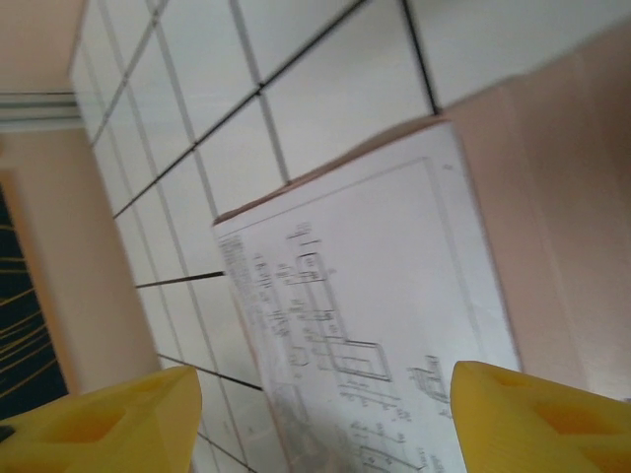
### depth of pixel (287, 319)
about 0.257 m

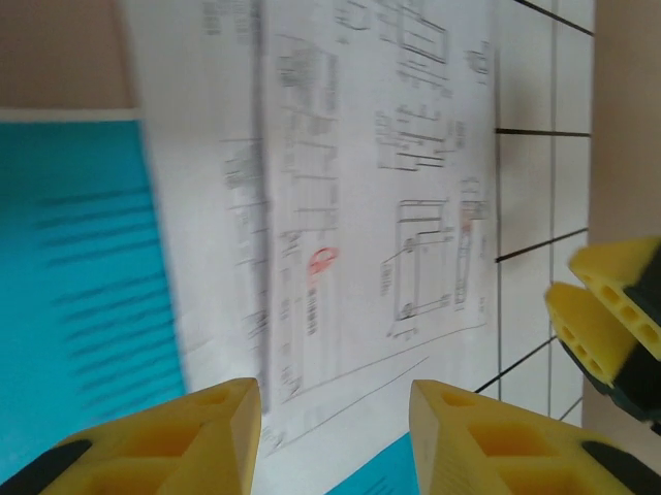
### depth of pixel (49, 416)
about 0.135 m

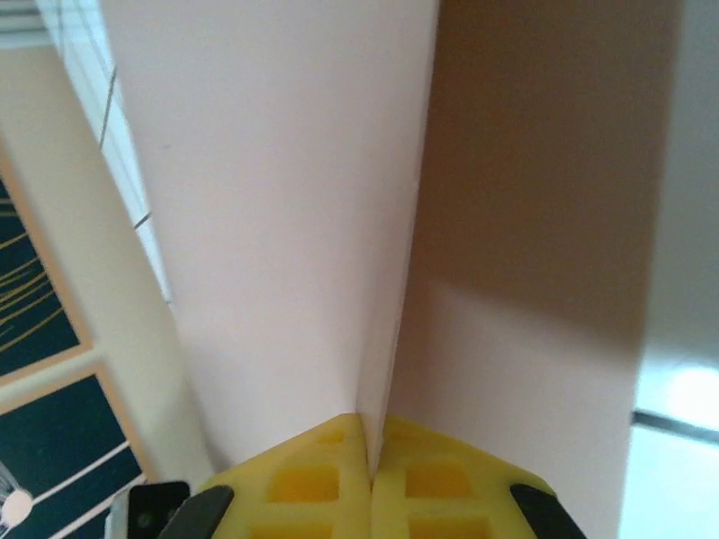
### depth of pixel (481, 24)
about 0.086 m

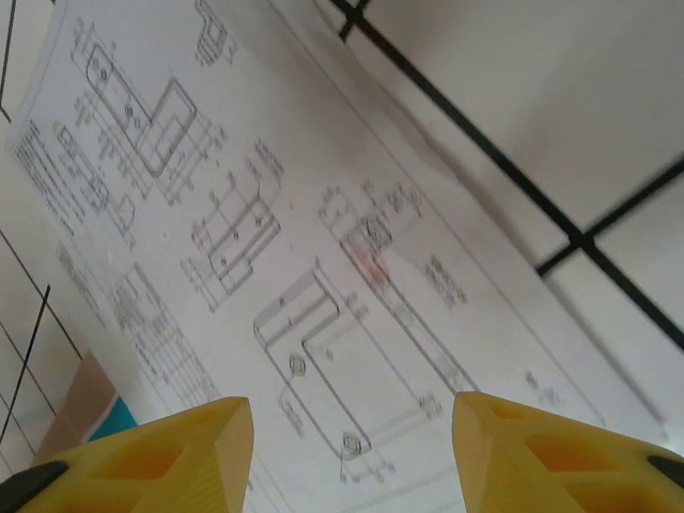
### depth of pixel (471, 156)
about 0.129 m

